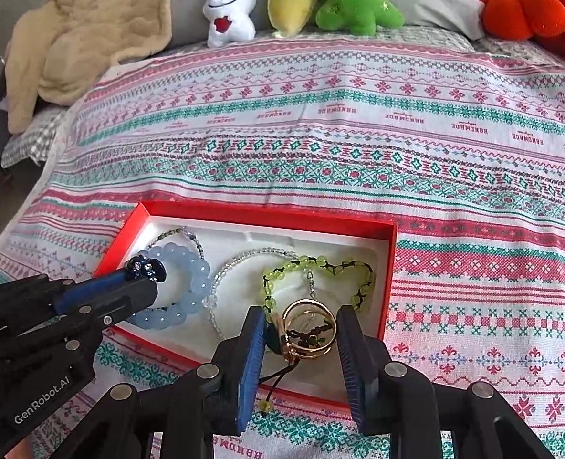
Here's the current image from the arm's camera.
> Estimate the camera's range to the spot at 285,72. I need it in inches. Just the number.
13.4
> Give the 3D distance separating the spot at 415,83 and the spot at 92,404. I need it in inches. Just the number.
17.2
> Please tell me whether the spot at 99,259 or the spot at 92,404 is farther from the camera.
spot at 99,259
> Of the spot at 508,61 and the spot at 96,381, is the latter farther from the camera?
No
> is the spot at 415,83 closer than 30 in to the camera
Yes
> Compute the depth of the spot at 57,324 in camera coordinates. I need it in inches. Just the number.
4.0
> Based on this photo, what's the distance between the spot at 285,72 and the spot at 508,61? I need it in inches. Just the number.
12.2
